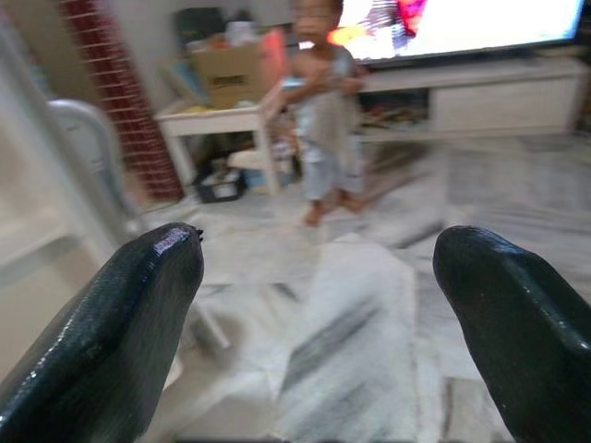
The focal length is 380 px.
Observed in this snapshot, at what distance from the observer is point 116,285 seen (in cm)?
6.5

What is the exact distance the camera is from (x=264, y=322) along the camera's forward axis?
3.609 feet

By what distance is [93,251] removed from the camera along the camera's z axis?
0.527 meters

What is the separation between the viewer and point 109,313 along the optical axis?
6.0cm

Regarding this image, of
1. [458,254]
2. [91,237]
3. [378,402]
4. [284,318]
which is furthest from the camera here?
[284,318]

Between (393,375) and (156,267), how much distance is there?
94.4 cm

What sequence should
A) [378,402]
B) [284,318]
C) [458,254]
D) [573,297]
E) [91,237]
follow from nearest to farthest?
[573,297] < [458,254] < [91,237] < [378,402] < [284,318]

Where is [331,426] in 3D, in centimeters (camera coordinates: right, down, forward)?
(7.6, 45.9, 84.0)

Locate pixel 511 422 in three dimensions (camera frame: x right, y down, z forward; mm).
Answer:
(42, 39, 74)

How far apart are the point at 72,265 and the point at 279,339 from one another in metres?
0.633

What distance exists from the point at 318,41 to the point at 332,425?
3.311 feet

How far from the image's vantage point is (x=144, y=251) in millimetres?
75

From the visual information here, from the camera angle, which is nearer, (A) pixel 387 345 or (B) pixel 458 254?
(B) pixel 458 254

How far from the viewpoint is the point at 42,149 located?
0.444 meters

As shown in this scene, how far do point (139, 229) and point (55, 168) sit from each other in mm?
434

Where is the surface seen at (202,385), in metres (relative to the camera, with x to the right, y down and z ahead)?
(-0.244, 0.424, 0.971)

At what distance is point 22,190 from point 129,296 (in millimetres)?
522

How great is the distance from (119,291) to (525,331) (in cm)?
7.2

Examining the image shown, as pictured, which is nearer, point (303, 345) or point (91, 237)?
point (91, 237)

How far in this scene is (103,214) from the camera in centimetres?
54.6

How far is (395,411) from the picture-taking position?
2.765ft

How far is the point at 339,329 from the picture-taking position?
103.4cm
